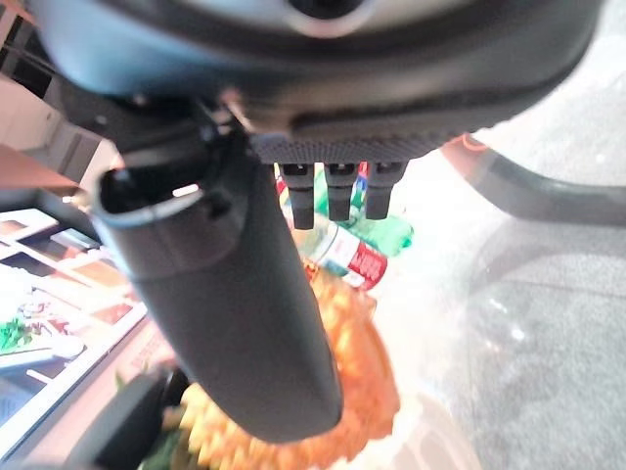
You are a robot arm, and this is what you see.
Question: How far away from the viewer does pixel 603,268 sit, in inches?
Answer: 16 in

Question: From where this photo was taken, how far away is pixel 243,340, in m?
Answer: 0.06 m

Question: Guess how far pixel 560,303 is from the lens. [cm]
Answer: 42 cm

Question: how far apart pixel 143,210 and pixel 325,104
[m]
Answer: 0.03 m

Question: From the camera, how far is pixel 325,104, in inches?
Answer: 2 in

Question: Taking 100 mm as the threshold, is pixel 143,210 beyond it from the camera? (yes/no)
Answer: No

